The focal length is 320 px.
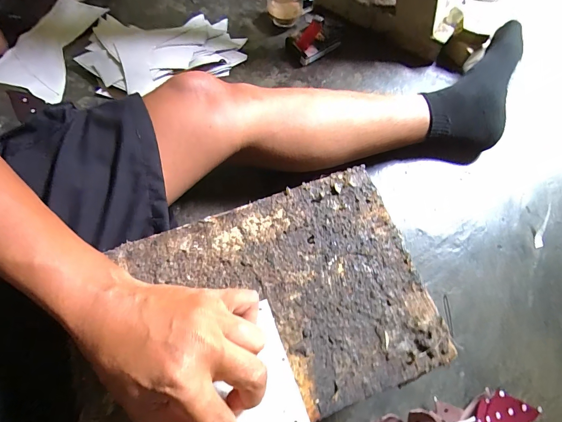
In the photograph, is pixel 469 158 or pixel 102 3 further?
pixel 102 3

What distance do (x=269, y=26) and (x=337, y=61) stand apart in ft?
0.512

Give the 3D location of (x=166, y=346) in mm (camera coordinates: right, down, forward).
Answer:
(-75, 89, 213)

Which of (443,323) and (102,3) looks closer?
(443,323)

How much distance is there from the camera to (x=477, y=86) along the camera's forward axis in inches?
20.60

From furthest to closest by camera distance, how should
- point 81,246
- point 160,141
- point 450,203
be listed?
point 450,203 > point 160,141 > point 81,246

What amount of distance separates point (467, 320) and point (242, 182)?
383 mm

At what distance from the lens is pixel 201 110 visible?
37.2 cm

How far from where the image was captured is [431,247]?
49.1cm

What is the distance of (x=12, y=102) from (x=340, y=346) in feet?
2.149

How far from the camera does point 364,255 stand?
0.305 metres

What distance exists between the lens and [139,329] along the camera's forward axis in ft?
0.732

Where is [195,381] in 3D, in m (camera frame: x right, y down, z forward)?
(-0.055, 0.110, 0.208)

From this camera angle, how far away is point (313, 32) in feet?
2.008

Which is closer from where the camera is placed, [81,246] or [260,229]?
[81,246]

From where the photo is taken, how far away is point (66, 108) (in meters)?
0.353

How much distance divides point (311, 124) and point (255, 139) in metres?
0.084

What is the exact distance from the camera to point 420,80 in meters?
0.625

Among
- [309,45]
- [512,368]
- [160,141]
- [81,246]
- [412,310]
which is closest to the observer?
[81,246]

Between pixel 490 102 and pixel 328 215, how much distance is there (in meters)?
0.397

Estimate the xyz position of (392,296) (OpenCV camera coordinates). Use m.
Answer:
(0.100, 0.077, 0.291)

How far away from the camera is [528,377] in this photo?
1.399 feet

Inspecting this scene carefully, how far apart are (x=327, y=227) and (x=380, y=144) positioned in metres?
0.244
